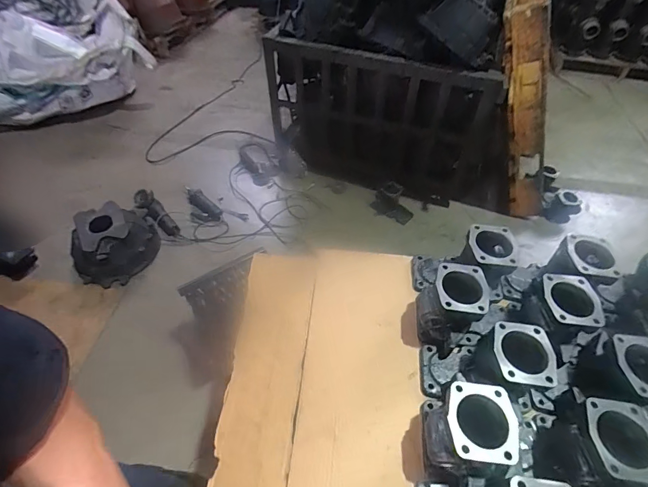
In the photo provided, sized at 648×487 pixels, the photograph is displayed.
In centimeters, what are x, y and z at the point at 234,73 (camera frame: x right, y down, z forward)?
(-60.8, -114.5, 241.0)

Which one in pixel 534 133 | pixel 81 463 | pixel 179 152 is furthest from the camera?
pixel 179 152

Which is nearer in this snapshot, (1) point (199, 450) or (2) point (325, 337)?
(2) point (325, 337)

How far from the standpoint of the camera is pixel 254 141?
2.074 m

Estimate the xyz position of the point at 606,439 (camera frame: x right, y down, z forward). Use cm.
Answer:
(39.2, 27.2, 49.5)

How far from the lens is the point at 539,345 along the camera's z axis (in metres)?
0.590

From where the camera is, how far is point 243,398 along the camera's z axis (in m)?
0.634

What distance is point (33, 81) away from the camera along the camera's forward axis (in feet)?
6.567

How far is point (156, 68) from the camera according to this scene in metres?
2.183

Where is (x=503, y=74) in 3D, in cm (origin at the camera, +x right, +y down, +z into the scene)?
(67.3, -63.3, 133.9)

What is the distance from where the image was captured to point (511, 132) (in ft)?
4.658

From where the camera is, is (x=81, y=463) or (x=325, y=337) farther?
(x=325, y=337)

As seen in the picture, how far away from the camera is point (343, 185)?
6.059 feet

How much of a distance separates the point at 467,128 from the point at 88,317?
1733 mm

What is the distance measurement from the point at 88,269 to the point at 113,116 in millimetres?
1092

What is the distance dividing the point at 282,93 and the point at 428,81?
71.0 cm

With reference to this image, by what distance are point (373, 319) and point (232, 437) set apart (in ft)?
1.101

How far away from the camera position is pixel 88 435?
11.82 inches

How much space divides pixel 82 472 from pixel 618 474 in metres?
0.618

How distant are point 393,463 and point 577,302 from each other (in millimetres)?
433

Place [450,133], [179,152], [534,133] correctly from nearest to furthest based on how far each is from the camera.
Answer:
[534,133], [450,133], [179,152]

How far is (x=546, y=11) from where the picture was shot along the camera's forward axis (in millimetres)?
1137

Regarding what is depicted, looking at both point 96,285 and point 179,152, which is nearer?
point 96,285
